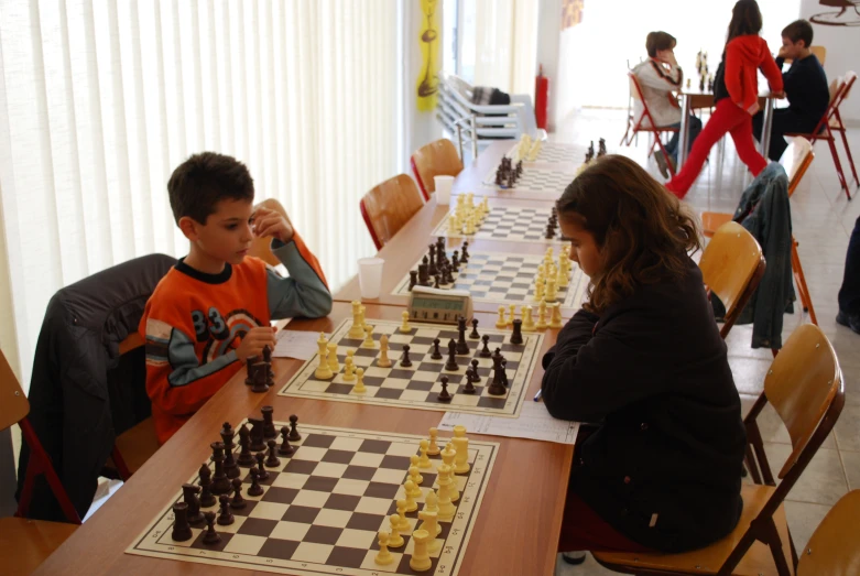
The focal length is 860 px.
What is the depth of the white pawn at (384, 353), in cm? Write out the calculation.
Opposite edges: (384, 334), (384, 367)
Physical size ≈ 7.8 cm
Size in the image = 367 - 334 = 33 px
Distance from the camera = focal length * physical size / size in the image = 860 * 7.8 / 33 = 203.3 cm
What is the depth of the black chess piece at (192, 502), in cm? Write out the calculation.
Opposite edges: (190, 483), (194, 526)
Physical size ≈ 6.8 cm
Size in the image = sqrt((194 - 190)^2 + (526 - 483)^2) = 43 px
Distance from the camera = focal length * physical size / size in the image = 860 * 6.8 / 43 = 136.0 cm
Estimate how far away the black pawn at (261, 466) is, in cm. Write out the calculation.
Opposite edges: (258, 452), (264, 481)
Physical size ≈ 5.1 cm
Size in the image = sqrt((264 - 258)^2 + (481 - 452)^2) = 30 px
Distance from the camera = focal length * physical size / size in the image = 860 * 5.1 / 30 = 146.2 cm
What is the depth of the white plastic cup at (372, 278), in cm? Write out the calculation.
Opposite edges: (370, 257), (370, 299)
Physical size ≈ 12.0 cm
Size in the image = 299 - 257 = 42 px
Distance from the camera = focal length * physical size / size in the image = 860 * 12.0 / 42 = 245.7 cm
